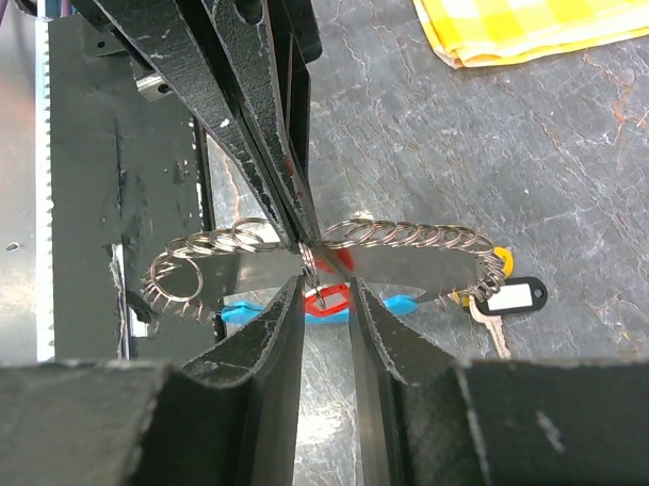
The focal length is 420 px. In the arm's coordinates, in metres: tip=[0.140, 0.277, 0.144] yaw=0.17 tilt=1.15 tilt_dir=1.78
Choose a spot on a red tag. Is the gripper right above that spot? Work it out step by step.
Red tag: pixel (329, 297)
Going straight down, the gripper lands at: (333, 299)
Gap right in the image ≈ -0.002 m
Gap up in the image ≈ 0.001 m
Image right, in the arm's axes = (cos(yaw), sin(yaw)) = (cos(0.17), sin(0.17)) = (0.986, 0.169)
Image up, in the arm's axes = (-sin(yaw), cos(yaw)) = (-0.169, 0.986)
Move = gap right × image right + gap up × image up = -0.002 × (0.986, 0.169) + 0.001 × (-0.169, 0.986) = (-0.002, 0.001) m
Goal = tip + move = (0.140, 0.277) + (-0.002, 0.001) = (0.138, 0.278) m
Length of the move = √((-0.002)² + 0.001²) = 0.002 m
Lined up (within 0.02 m)? 0.002 < 0.02, so yes
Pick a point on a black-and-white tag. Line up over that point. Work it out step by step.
Black-and-white tag: pixel (513, 295)
Going straight down, the gripper lands at: (333, 299)
Gap right in the image ≈ 0.108 m
Gap up in the image ≈ 0.012 m
Image right, in the arm's axes = (cos(yaw), sin(yaw)) = (cos(0.17), sin(0.17)) = (0.986, 0.169)
Image up, in the arm's axes = (-sin(yaw), cos(yaw)) = (-0.169, 0.986)
Move = gap right × image right + gap up × image up = 0.108 × (0.986, 0.169) + 0.012 × (-0.169, 0.986) = (0.104, 0.030) m
Goal = tip + move = (0.140, 0.277) + (0.104, 0.030) = (0.244, 0.307) m
Length of the move = √(0.104² + 0.030²) = 0.108 m
Lined up before the move (within 0.02 m)? 0.108 ≥ 0.02, so no
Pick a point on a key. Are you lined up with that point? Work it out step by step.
Key: pixel (486, 322)
Going straight down, the gripper lands at: (333, 299)
Gap right in the image ≈ 0.089 m
Gap up in the image ≈ -0.004 m
Image right, in the arm's axes = (cos(yaw), sin(yaw)) = (cos(0.17), sin(0.17)) = (0.986, 0.169)
Image up, in the arm's axes = (-sin(yaw), cos(yaw)) = (-0.169, 0.986)
Move = gap right × image right + gap up × image up = 0.089 × (0.986, 0.169) + (-0.004) × (-0.169, 0.986) = (0.088, 0.011) m
Goal = tip + move = (0.140, 0.277) + (0.088, 0.011) = (0.228, 0.288) m
Length of the move = √(0.088² + 0.011²) = 0.089 m
Lined up (within 0.02 m)? 0.089 ≥ 0.02, so no
